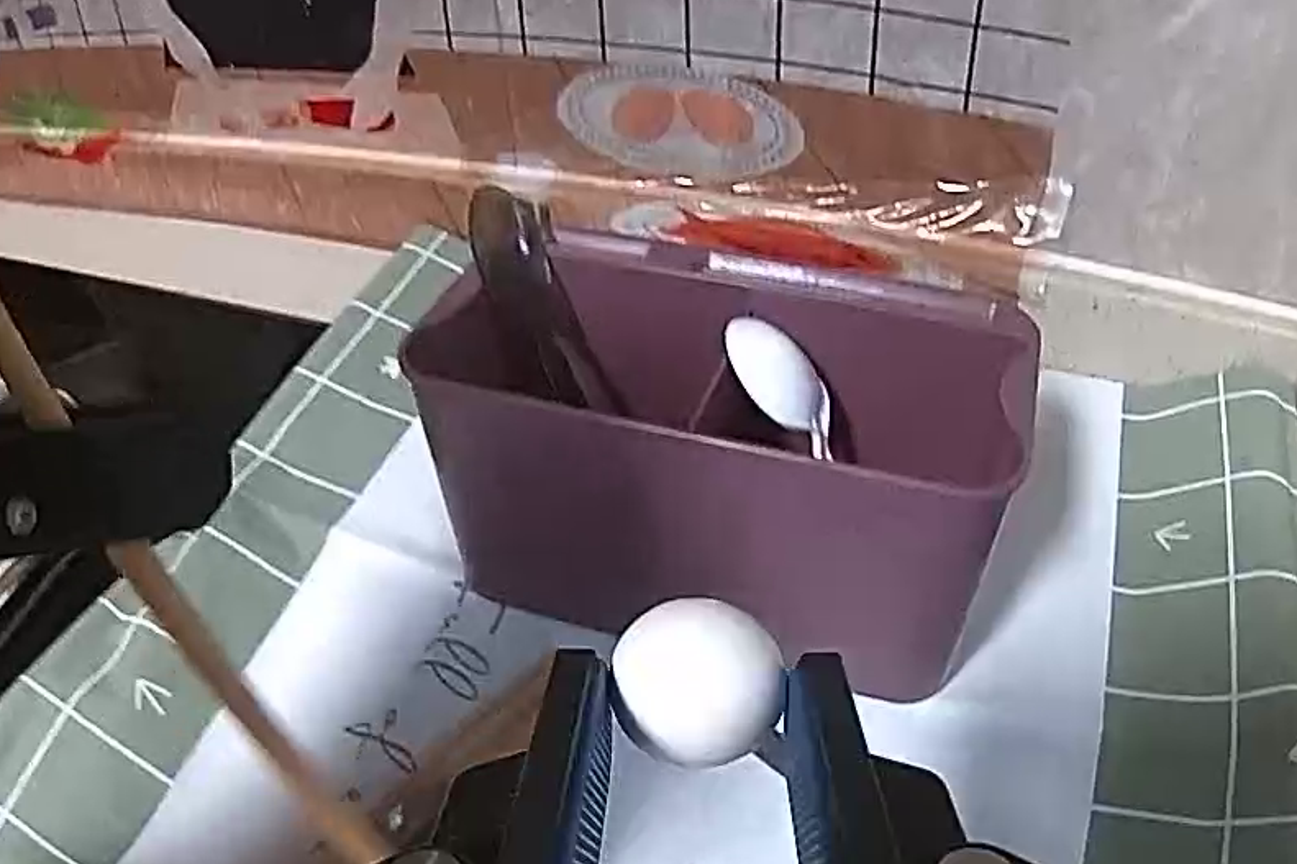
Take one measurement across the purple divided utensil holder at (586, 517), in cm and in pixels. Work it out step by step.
Real size ≈ 17.5 cm
Edges: (420, 408), (1003, 510)
Size in pixels = √((1003 − 420)² + (510 − 408)²) = 592 px
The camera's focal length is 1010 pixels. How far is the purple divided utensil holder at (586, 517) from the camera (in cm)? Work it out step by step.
Distance = focal length × real size / size in pixels = 1010 × 17.5 / 592 = 29.9 cm
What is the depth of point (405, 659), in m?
0.347
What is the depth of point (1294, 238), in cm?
37.5
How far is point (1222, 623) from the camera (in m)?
0.328
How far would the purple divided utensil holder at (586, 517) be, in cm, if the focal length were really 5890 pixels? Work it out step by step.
Distance = focal length × real size / size in pixels = 5890 × 17.5 / 592 = 174.1 cm
